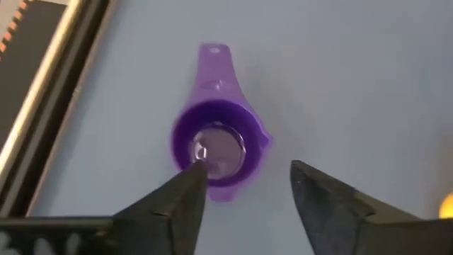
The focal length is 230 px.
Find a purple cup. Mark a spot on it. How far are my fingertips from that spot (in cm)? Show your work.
Where the fingertips would meet: pixel (249, 169), depth ~ 11.0 cm
Purple cup: pixel (221, 137), depth ~ 21.1 cm
Forward = object depth - fingertip depth = 21.1 - 11.0 = 10.1 cm
Right of the fingertips ~ -1.7 cm
Down from the fingertips ~ -1.2 cm
Distance = sqrt(forward**2 + right**2 + down**2) = sqrt(10.1**2 + (-1.7)**2 + (-1.2)**2) = 10.3 cm
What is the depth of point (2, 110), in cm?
20.2
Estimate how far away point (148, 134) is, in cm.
21.2
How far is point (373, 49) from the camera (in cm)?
25.6
